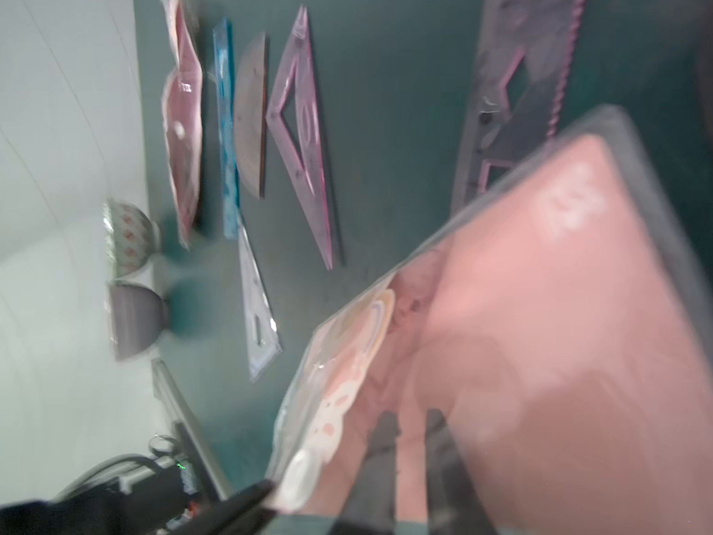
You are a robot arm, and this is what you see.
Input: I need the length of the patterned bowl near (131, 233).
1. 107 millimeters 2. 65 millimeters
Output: 1. 107 millimeters
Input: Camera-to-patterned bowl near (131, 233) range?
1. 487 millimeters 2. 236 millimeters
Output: 1. 487 millimeters
